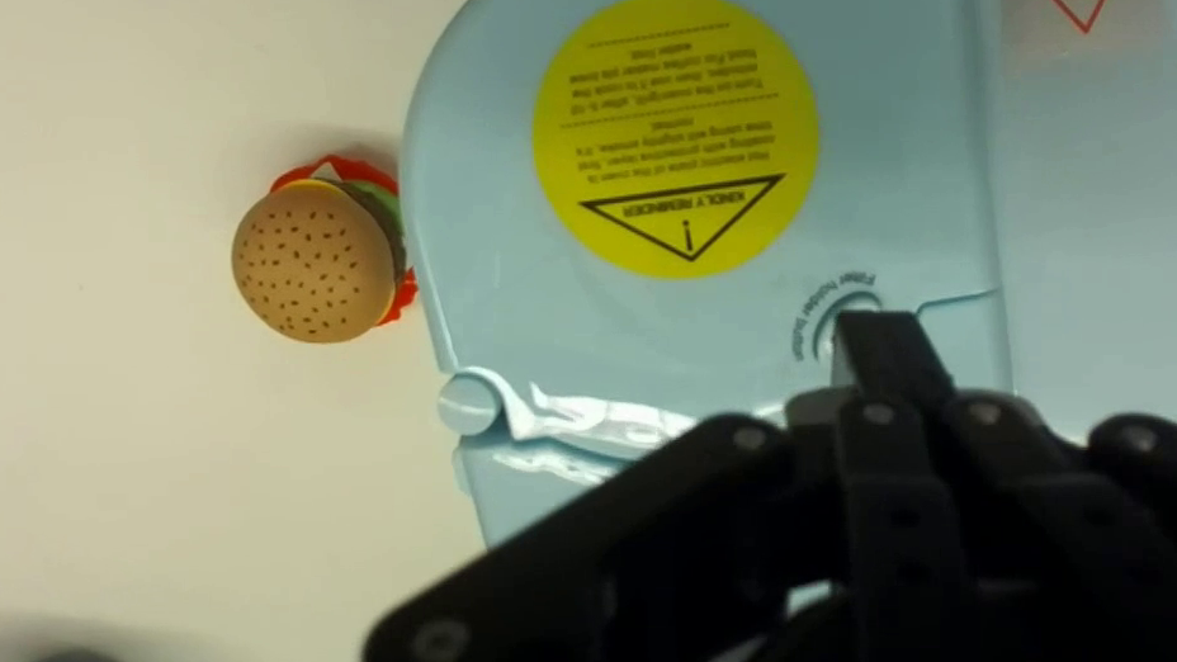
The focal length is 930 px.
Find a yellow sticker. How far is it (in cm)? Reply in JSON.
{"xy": [676, 132], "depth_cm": 21.0}
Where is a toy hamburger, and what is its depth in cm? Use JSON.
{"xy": [315, 263], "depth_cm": 37.2}
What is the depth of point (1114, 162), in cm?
21.1
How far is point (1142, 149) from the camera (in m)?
0.21
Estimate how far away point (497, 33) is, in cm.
20.8
